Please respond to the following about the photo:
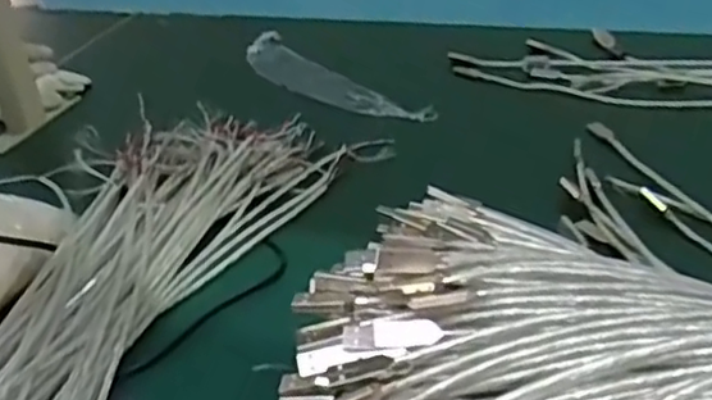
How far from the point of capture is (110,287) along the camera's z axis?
0.566 meters

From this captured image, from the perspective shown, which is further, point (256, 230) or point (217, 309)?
point (256, 230)

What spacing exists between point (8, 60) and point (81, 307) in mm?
364

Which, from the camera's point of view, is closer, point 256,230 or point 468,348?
point 468,348

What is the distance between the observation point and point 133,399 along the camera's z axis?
0.508 meters

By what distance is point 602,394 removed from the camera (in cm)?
35.8

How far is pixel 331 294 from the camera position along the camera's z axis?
0.415 metres

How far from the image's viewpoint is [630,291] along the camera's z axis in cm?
39.7

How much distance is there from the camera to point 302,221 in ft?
2.157

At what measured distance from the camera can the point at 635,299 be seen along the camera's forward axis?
392mm

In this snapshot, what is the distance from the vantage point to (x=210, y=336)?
1.831 ft

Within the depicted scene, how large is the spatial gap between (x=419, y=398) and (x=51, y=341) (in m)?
0.264

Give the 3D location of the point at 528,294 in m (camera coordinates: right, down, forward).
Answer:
(0.082, 0.045, 0.398)

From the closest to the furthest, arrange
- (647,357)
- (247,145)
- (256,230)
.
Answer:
(647,357), (256,230), (247,145)

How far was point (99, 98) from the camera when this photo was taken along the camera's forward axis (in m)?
0.899

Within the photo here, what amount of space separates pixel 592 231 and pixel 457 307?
0.247 meters

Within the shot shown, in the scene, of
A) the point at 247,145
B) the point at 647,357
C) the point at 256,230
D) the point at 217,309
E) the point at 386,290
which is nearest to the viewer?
the point at 647,357

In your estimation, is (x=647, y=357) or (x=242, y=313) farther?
(x=242, y=313)

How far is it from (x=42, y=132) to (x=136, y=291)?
36.4 centimetres

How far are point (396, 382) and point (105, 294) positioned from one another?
26.3 cm

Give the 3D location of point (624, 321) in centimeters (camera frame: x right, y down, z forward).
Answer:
(12.1, 5.4, 37.8)

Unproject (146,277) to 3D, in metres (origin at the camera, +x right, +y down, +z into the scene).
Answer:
(-0.144, 0.053, 0.575)
